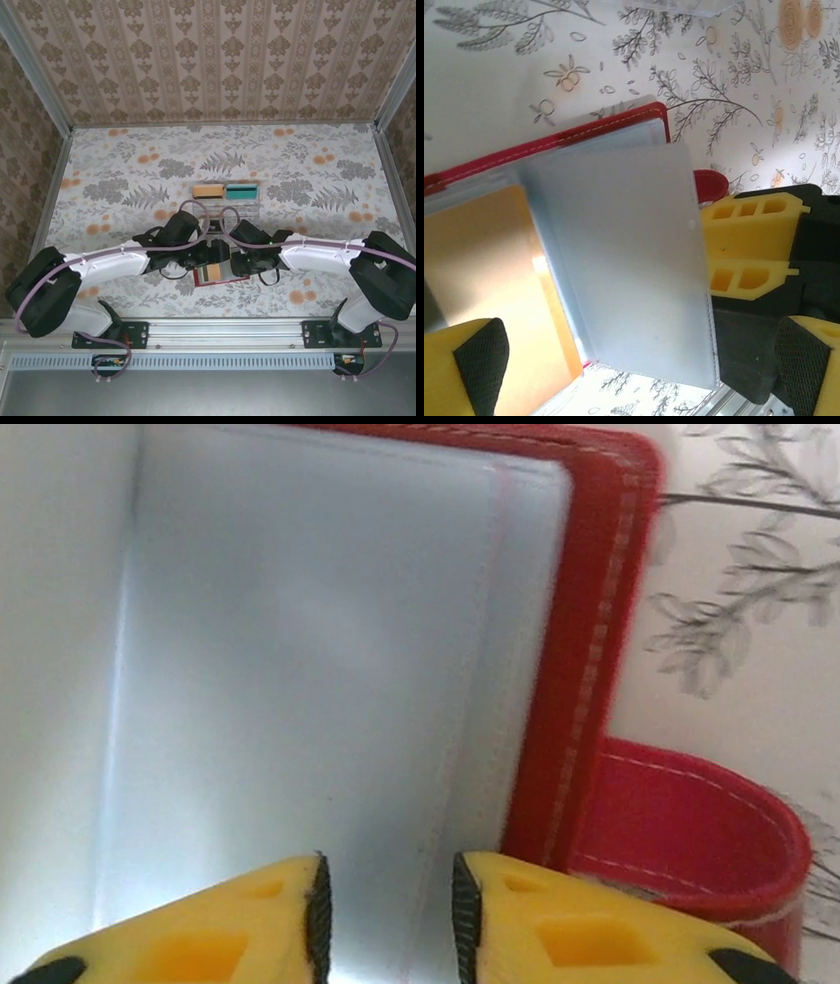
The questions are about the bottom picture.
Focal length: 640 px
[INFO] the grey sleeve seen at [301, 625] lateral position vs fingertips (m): 0.014 to the left
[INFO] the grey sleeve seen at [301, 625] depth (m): 0.095
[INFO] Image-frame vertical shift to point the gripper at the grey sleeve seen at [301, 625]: up
